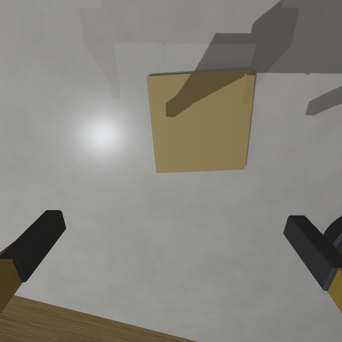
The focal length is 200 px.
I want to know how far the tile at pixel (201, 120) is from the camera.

About 19.2 cm.

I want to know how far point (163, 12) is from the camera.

About 16.3 cm.

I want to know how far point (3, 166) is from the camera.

About 22.5 cm.

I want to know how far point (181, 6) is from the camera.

About 16.1 cm.

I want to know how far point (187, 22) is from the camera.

About 16.5 cm.

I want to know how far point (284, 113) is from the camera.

About 19.4 cm.

